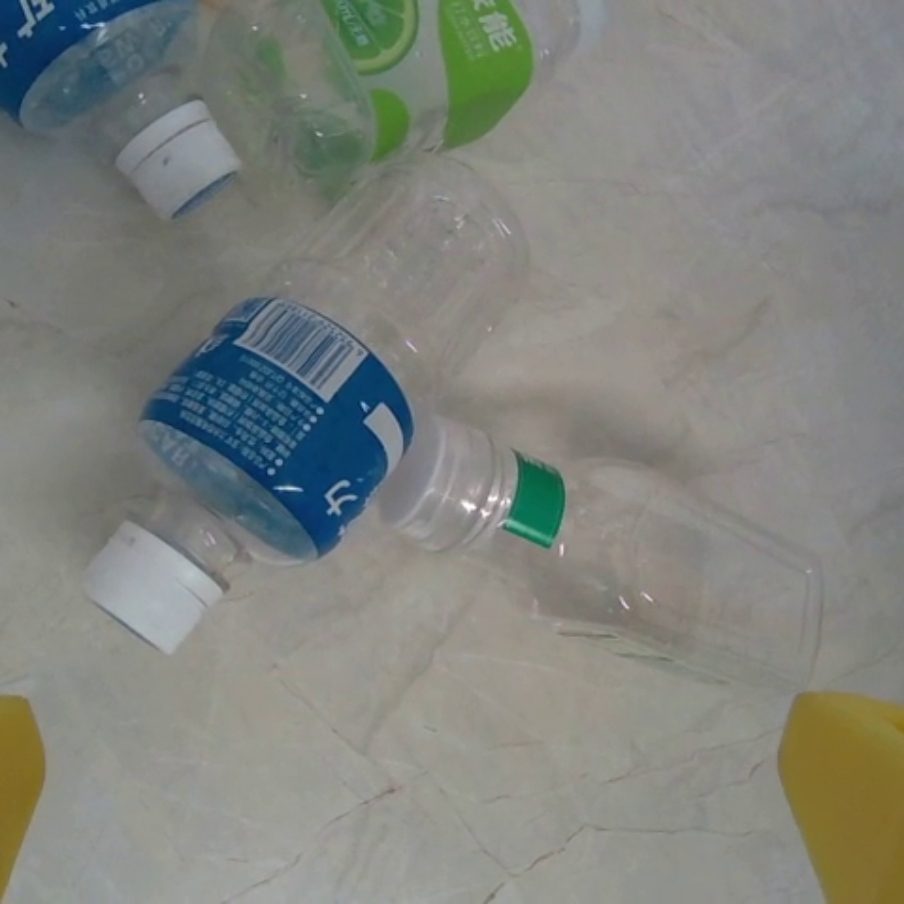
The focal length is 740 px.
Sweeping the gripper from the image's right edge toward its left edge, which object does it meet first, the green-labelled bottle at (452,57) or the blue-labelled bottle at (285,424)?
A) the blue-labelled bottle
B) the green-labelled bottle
B)
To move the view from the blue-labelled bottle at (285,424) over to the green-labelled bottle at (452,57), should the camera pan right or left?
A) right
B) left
A)
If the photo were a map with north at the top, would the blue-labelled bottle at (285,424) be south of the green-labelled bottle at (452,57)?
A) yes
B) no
A)
